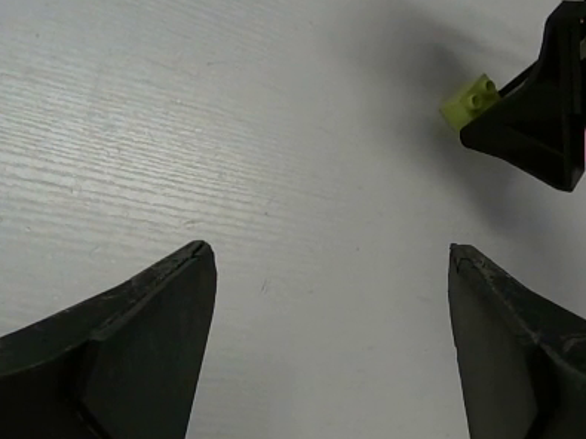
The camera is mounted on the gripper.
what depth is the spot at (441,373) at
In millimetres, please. 341 millimetres.
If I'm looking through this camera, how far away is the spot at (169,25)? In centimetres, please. 29.3 centimetres.
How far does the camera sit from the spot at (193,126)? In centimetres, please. 29.4 centimetres.
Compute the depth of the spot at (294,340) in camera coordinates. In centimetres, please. 30.5 centimetres.
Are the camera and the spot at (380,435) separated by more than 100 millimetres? Yes.
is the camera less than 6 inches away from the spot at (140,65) No.
